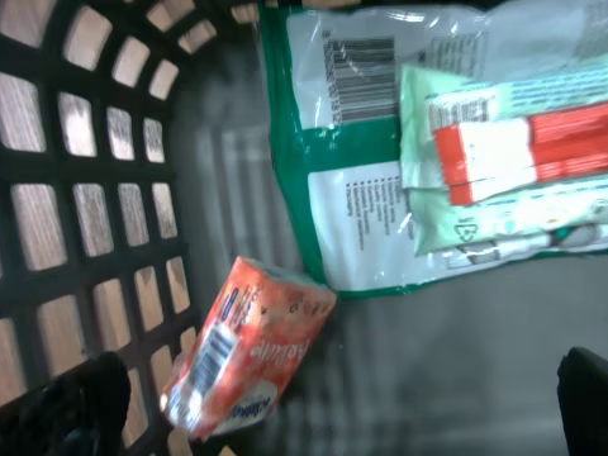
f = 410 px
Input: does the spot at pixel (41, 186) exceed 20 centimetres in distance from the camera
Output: No.
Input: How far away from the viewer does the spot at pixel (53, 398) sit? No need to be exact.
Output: 8 centimetres.
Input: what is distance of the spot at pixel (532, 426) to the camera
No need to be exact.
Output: 20 centimetres.
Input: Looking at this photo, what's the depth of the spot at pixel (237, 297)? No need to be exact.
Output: 17 centimetres.
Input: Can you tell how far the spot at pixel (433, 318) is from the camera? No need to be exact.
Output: 21 centimetres.
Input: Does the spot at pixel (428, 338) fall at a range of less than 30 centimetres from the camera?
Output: Yes.
